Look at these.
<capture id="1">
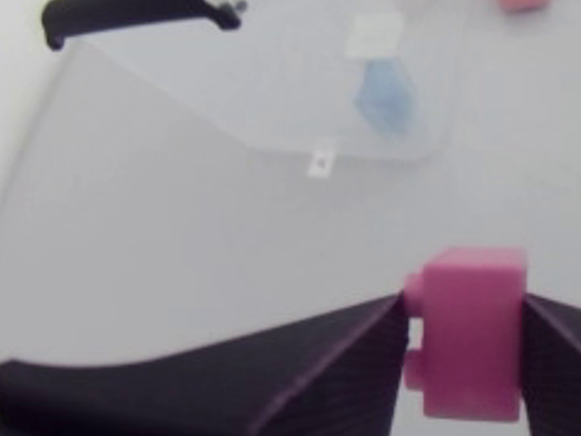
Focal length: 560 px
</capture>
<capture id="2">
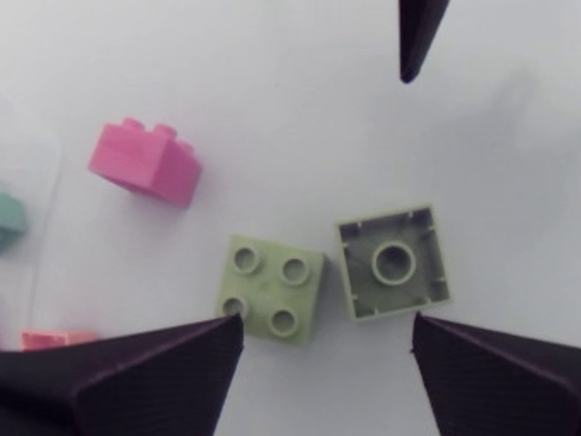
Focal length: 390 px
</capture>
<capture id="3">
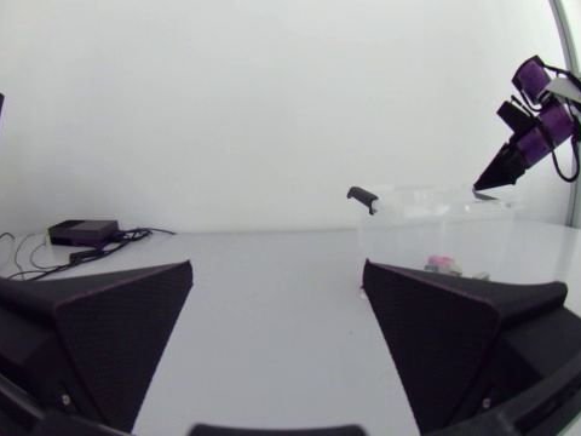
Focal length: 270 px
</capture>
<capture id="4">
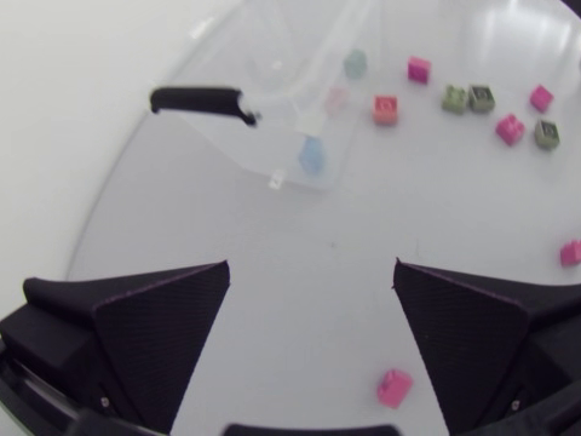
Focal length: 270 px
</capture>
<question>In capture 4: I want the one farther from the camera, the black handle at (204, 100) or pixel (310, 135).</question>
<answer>I'd go with pixel (310, 135).</answer>
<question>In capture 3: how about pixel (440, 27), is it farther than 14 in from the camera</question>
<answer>yes</answer>
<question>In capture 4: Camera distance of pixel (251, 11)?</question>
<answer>Estimated at 11 in.</answer>
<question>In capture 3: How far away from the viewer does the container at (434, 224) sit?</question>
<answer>That's 13 in.</answer>
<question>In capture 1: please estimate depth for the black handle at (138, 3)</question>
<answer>Estimated at 7 in.</answer>
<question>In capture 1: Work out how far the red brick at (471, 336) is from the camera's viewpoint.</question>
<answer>That's 4 in.</answer>
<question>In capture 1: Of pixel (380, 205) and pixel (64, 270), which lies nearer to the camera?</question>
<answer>That would be pixel (380, 205).</answer>
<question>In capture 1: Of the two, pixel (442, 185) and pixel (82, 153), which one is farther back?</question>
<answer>Pixel (82, 153) is the more distant one.</answer>
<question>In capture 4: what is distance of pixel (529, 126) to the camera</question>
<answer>The camera is 10 in from pixel (529, 126).</answer>
